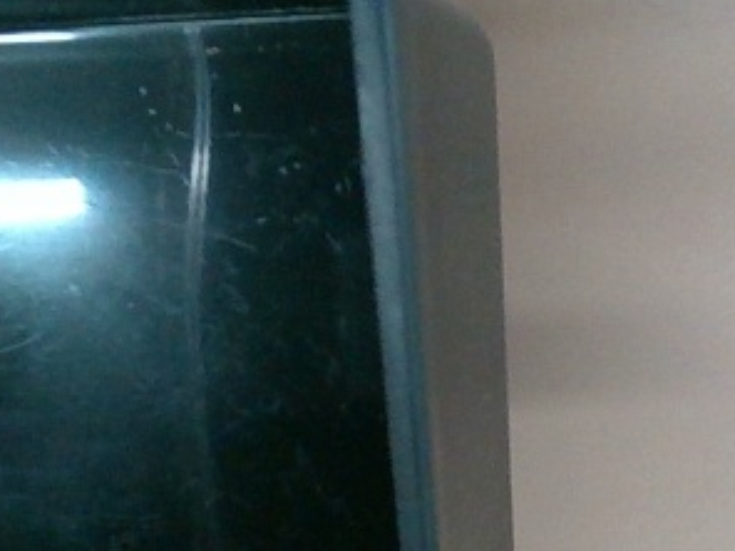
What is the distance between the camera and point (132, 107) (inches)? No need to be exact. Looks like 8 in.
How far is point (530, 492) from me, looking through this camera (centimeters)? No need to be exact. I'd say 33 cm.
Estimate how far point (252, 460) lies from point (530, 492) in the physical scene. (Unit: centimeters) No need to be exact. About 16 cm.
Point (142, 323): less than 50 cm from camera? yep
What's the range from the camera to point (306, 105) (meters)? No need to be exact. Depth: 0.19 m.
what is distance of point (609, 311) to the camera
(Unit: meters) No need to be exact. Approximately 0.30 m.
